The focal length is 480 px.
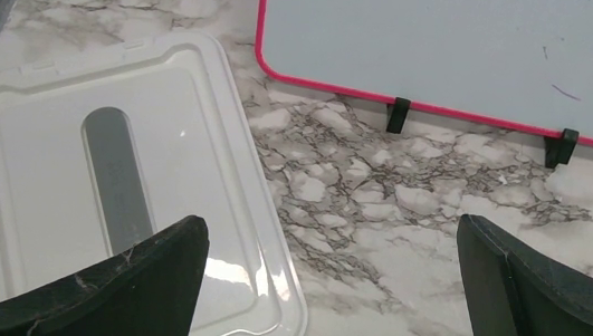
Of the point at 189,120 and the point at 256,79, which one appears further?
the point at 256,79

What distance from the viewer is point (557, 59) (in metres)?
0.371

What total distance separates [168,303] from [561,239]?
384 millimetres

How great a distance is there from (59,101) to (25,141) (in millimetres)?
41

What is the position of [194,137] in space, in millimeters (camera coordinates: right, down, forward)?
(-81, -25, 410)

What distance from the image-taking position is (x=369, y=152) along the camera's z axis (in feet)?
1.388

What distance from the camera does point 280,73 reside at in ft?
1.371

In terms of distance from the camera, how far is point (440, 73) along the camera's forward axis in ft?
1.290

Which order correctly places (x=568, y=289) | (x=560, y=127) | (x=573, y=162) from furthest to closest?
(x=573, y=162), (x=560, y=127), (x=568, y=289)

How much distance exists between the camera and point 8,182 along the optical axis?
0.396 m

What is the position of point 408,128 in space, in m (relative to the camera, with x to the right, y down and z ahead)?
(0.102, -0.036, 0.431)

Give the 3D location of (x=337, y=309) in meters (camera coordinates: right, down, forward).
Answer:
(0.033, 0.112, 0.381)

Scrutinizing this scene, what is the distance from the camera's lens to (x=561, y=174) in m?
0.418

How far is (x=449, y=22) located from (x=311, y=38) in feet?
0.371

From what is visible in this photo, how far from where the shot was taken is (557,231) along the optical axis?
0.401m

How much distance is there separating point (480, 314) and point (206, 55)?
363 mm

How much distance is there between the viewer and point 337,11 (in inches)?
15.24

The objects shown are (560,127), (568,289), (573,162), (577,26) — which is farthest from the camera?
(573,162)

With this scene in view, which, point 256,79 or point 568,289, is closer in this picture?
point 568,289

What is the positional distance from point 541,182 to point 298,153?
0.221 metres

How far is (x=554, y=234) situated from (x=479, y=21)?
19.6cm

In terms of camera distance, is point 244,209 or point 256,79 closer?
point 244,209

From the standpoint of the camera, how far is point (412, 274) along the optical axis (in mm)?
390
